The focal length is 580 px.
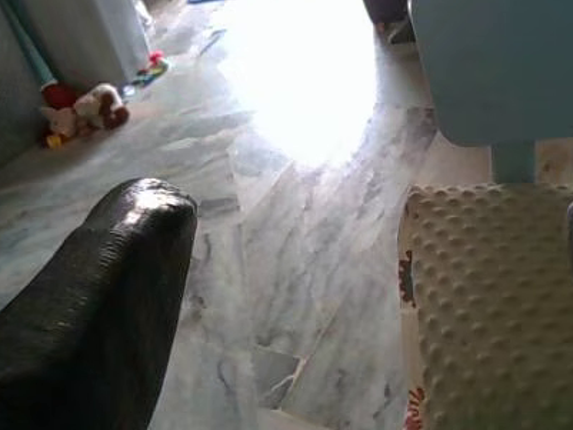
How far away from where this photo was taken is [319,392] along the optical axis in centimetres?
97.7

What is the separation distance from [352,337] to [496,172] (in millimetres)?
511

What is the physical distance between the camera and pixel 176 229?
0.093 m

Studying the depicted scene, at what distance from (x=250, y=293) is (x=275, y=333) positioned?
0.382 feet

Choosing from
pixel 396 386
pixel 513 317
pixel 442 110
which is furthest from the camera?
pixel 396 386

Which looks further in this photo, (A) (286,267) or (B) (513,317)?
(A) (286,267)

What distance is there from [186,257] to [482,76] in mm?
519

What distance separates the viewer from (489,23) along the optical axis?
0.526 metres

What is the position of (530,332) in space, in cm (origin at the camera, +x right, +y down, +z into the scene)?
(20.3, 9.7, 47.3)

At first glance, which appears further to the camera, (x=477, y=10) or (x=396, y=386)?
(x=396, y=386)

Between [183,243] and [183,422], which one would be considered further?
[183,422]

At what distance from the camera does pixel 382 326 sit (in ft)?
3.400

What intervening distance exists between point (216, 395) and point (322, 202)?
48.9 cm

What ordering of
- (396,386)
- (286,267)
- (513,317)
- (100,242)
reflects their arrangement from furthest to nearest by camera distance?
(286,267)
(396,386)
(513,317)
(100,242)

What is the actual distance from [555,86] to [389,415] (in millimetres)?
583

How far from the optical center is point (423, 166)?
1329 mm

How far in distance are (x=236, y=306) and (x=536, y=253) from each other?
2.396 feet

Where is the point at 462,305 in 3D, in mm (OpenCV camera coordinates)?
(156, 79, 508)

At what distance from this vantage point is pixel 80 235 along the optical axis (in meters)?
0.082

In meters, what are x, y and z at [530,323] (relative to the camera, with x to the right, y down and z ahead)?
(0.205, 0.091, 0.477)

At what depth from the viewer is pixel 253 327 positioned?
1.109m

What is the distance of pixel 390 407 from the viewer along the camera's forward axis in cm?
92.4

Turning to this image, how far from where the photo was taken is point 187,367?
107.9cm
